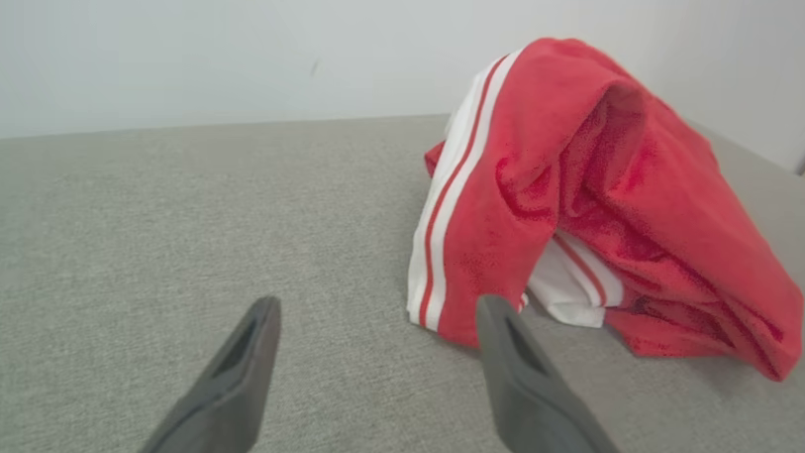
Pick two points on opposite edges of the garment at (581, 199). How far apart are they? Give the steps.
Actual size ~ 15.5 cm
Edge pixels: (432, 183), (749, 218)
Apparent size = sqrt((749 - 432)**2 + (218 - 183)**2) = 319 px
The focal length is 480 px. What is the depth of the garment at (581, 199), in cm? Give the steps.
Distance from the camera = focal length * actual size / apparent size = 480 * 15.5 / 319 = 23.3 cm
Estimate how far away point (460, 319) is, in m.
0.215
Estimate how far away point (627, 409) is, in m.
0.219
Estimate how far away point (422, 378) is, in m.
0.211
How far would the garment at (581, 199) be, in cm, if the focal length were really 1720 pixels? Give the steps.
Distance from the camera = focal length * actual size / apparent size = 1720 * 15.5 / 319 = 83.6 cm
